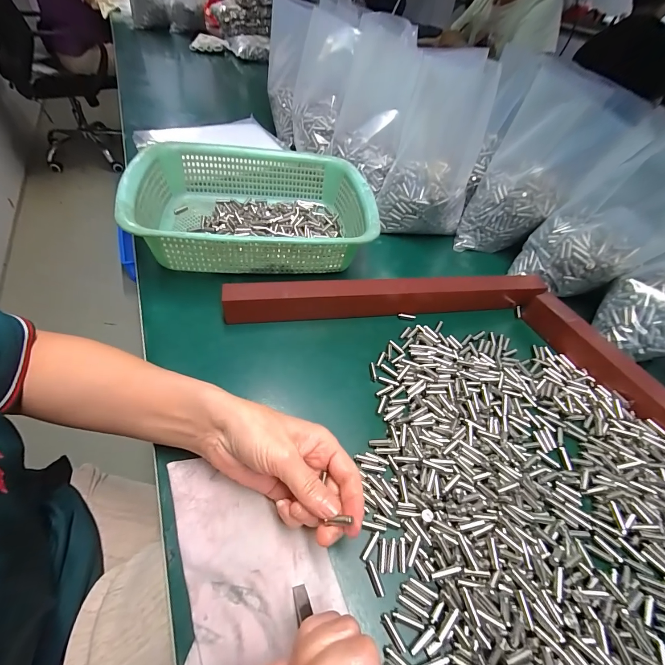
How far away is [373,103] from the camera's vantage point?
540mm

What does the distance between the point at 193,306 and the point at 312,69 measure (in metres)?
0.529

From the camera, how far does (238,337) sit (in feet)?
1.158

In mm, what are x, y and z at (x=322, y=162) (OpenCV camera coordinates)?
(-16, -263, 502)

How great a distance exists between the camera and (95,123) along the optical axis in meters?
2.046

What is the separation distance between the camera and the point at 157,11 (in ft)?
3.924

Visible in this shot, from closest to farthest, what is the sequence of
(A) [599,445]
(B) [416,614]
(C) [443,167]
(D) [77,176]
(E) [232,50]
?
(B) [416,614] < (A) [599,445] < (C) [443,167] < (E) [232,50] < (D) [77,176]

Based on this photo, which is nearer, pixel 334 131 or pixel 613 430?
pixel 613 430

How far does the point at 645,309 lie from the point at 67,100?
252.4 centimetres

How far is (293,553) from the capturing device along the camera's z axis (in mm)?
230

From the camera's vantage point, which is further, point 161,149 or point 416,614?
point 161,149

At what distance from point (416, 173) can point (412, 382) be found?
32.8 cm

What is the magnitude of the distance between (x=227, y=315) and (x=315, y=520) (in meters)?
0.226

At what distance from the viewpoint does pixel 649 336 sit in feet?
1.172

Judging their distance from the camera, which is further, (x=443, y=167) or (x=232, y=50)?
(x=232, y=50)

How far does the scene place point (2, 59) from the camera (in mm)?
1493

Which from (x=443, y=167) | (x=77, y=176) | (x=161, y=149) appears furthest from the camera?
(x=77, y=176)

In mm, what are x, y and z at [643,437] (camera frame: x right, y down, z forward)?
(296, 100, 309)

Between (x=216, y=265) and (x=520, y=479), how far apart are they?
0.376 m

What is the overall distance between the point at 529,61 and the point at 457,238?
0.237 m

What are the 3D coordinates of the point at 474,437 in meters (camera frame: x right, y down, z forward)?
(0.130, 0.096, 0.299)

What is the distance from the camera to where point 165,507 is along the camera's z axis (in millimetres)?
241

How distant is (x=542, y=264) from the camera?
437mm
